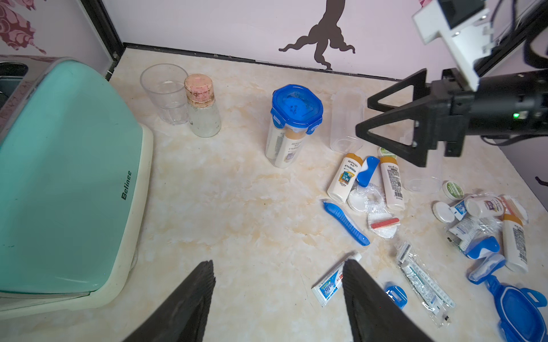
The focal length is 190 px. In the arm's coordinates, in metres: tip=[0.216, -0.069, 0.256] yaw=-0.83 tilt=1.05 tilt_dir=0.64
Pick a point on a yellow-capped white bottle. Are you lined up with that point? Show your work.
Yellow-capped white bottle: pixel (292, 145)
Spot straight below the gripper: (251, 288)
Error right in the picture: about 0.055 m
Error up in the picture: about 0.202 m
Picture right, in the arm's axes = (cos(yaw), sin(yaw)) = (cos(-0.83), sin(-0.83)) = (0.675, -0.738)
Picture up, in the arm's axes = (-sin(yaw), cos(yaw)) = (0.738, 0.675)
Move = error right * picture right + error up * picture up = 0.055 * (0.675, -0.738) + 0.202 * (0.738, 0.675) = (0.186, 0.096) m
Goal = tip + move = (0.216, -0.069) + (0.186, 0.096) = (0.402, 0.027) m
Length of the move = sqrt(0.186^2 + 0.096^2) = 0.209 m
Lined up (within 0.02 m)? 0.209 >= 0.02, so no
